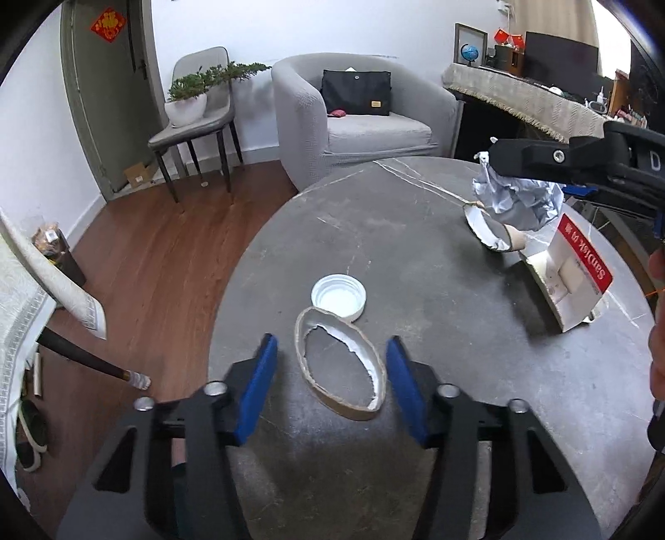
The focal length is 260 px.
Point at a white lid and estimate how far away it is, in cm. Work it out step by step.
Pixel: (340, 295)
Opposite edges: (316, 283), (364, 306)
Span in pixels = √((364 - 316)² + (306 - 283)²) = 53 px
Actual span ≈ 3.2 cm
Distance from the camera = focal length × actual span / span in pixels = 260 × 3.2 / 53 = 15.7 cm
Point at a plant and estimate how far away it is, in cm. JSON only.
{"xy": [192, 85], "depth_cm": 74.7}
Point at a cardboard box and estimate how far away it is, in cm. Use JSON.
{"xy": [139, 173], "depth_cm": 145.6}
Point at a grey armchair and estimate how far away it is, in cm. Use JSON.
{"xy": [317, 143], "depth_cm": 78.8}
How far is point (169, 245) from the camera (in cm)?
100.9
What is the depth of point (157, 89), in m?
0.97
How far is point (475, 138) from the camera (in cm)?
118.1
